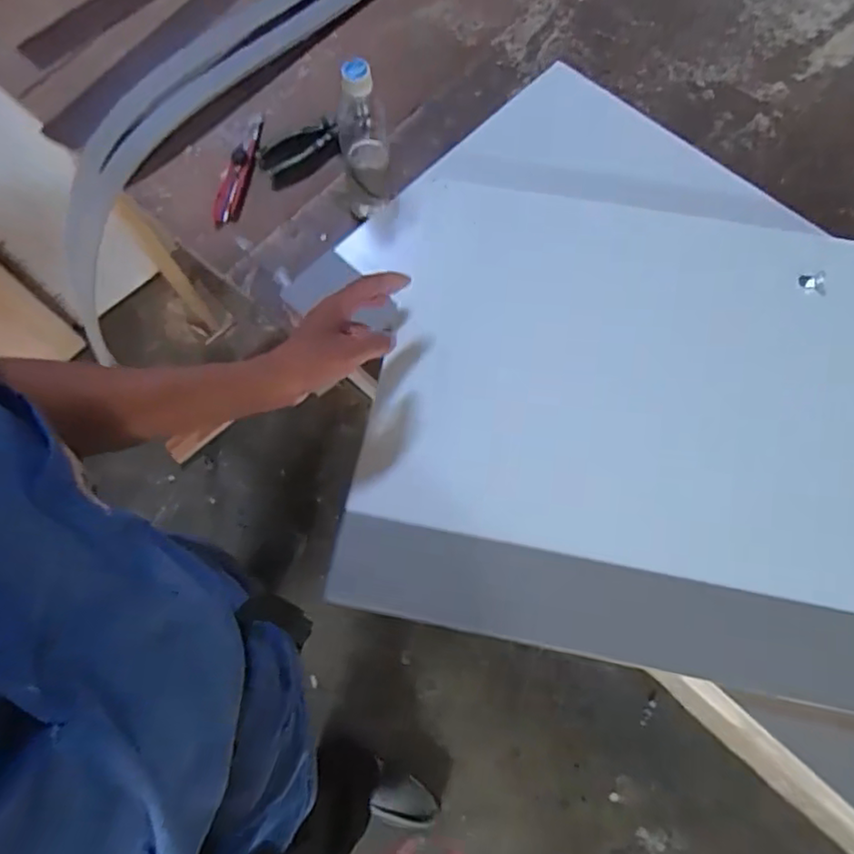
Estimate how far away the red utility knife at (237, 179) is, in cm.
81.7
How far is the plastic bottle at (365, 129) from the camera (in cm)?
69.3
